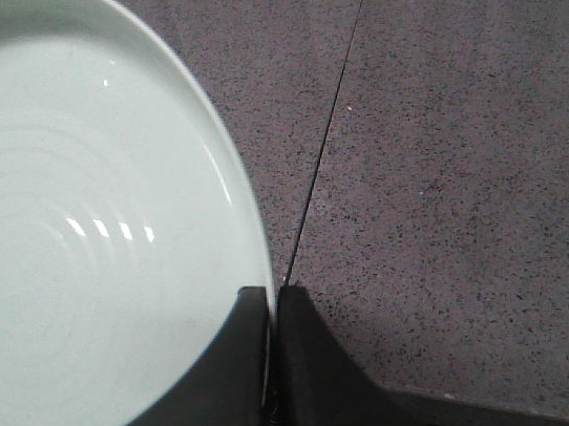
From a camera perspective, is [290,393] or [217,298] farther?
[217,298]

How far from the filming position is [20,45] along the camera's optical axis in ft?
0.549

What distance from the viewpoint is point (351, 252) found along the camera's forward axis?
1.108ft

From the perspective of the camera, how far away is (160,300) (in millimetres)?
154

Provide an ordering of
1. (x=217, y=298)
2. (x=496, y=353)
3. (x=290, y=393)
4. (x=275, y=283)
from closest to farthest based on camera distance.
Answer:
(x=290, y=393), (x=217, y=298), (x=496, y=353), (x=275, y=283)

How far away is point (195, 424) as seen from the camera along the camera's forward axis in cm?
6.6

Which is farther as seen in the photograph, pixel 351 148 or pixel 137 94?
pixel 351 148

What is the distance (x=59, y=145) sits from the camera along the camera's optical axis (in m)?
0.164

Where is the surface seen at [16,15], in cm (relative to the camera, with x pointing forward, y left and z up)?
(16.0, 8.4, 6.2)

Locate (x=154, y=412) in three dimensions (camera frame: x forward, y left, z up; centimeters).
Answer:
(6.9, 1.7, -2.6)

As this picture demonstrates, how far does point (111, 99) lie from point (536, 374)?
24.5 centimetres

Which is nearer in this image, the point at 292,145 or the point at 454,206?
the point at 454,206

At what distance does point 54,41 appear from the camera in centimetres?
16.4

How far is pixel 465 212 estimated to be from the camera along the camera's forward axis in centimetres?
34.5

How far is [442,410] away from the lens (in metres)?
0.275

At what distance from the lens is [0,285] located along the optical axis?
164mm

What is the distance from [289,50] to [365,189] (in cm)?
20.7

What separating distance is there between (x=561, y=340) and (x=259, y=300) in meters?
0.237

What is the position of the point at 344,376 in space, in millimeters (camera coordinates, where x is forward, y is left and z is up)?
(81, -9, -25)

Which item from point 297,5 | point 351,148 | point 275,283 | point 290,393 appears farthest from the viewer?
point 297,5

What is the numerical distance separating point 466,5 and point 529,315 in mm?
349

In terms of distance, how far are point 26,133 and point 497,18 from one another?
1.513 feet
